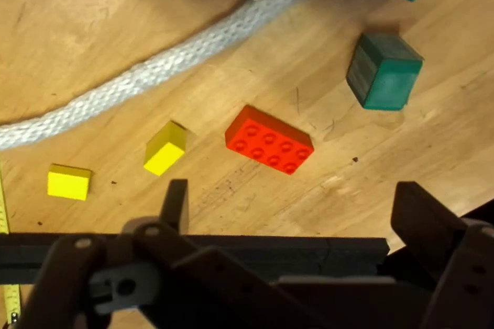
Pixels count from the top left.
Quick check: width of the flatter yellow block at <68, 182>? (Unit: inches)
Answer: 1.3 inches.
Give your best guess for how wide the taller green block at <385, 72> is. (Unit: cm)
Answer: 4.6 centimeters.
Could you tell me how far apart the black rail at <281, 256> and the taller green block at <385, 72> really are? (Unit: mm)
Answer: 228 millimeters.
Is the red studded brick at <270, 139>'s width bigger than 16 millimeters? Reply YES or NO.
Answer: YES.
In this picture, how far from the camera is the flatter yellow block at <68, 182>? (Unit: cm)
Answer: 32.3 centimeters.
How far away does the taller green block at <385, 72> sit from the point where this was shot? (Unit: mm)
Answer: 238 millimeters.
